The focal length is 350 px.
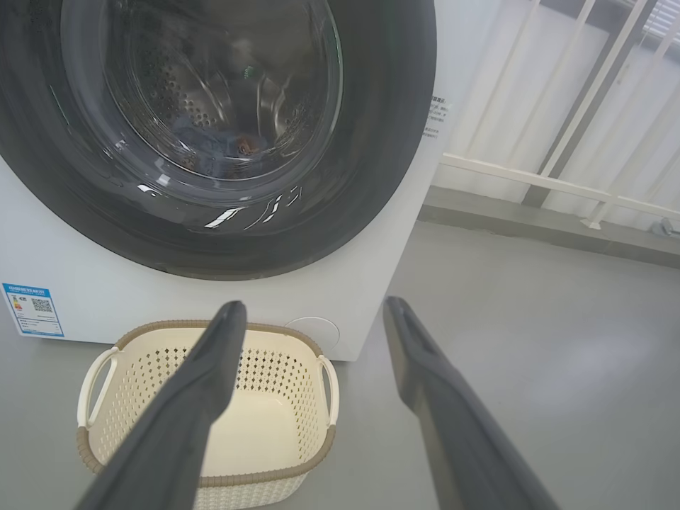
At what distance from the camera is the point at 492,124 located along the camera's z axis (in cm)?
132.2

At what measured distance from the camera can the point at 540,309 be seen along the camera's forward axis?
1018 mm

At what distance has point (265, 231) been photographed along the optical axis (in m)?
0.428

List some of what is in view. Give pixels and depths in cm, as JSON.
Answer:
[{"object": "washing machine", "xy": [84, 297], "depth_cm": 48.3}, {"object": "cream basket", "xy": [268, 425], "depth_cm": 53.4}]

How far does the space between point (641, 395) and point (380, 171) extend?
0.874m

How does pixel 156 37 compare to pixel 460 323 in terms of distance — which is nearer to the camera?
pixel 156 37

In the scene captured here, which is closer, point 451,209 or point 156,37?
point 156,37

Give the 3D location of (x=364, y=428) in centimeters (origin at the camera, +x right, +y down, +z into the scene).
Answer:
(4.0, 28.4, 56.6)

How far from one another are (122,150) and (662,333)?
146.3cm

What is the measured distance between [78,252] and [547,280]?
4.253 ft

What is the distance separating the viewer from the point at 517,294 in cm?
105.7

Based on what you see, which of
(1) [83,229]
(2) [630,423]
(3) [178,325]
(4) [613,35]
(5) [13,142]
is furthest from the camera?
(4) [613,35]

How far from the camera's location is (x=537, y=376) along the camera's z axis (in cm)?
77.6

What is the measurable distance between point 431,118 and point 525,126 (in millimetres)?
1157

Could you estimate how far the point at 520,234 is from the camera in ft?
4.873

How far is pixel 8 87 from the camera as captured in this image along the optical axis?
304 millimetres

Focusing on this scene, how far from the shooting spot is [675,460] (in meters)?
0.662

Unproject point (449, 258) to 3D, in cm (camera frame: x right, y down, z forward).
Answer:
(36.3, 1.5, 115.9)
